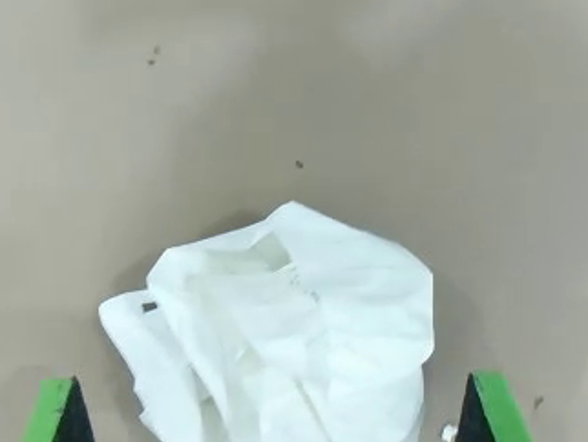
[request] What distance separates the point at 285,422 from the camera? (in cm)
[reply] 12.2cm.
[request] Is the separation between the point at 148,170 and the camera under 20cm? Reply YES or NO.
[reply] YES.
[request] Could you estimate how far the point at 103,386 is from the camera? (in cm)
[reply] 15.5cm.
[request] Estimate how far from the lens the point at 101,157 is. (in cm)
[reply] 13.5cm.
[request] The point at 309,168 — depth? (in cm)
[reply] 13.6cm.
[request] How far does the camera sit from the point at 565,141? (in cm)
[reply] 13.3cm.
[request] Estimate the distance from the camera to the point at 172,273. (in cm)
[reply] 13.1cm.
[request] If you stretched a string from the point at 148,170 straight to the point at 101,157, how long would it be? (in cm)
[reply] 1.1cm.
